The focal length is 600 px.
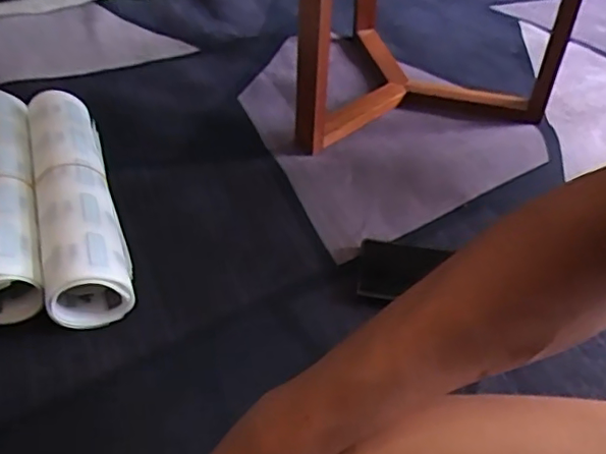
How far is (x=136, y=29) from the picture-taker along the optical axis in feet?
3.893

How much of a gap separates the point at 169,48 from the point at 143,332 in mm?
698

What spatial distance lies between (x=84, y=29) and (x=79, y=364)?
85.3 centimetres

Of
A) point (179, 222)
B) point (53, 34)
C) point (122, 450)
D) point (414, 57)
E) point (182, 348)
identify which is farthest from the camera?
point (53, 34)

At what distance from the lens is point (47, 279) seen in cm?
55.1

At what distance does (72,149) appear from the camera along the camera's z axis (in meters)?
0.688

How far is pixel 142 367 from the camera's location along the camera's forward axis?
522 millimetres

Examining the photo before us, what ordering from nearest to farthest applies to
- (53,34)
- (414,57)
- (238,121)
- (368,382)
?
1. (368,382)
2. (238,121)
3. (414,57)
4. (53,34)

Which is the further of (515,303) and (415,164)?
(415,164)

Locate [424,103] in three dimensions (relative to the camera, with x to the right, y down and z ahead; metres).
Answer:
(0.172, -0.176, 0.859)

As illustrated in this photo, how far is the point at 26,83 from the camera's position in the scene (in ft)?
3.321

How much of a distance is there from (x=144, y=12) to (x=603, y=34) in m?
0.899

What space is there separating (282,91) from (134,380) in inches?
22.40

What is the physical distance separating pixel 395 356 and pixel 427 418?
0.167 ft

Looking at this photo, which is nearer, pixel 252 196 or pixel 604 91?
pixel 252 196

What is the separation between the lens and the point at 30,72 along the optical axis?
1026 millimetres

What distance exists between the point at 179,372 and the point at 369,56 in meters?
0.806

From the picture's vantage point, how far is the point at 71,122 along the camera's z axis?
74.3cm

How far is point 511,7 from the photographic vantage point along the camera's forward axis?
1.155m

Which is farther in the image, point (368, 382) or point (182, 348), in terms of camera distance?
point (182, 348)

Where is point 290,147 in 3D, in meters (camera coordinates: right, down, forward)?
(-0.016, -0.105, 0.792)

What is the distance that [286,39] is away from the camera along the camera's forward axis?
41.73 inches

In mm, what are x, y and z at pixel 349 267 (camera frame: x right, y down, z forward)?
(49, 42, 625)
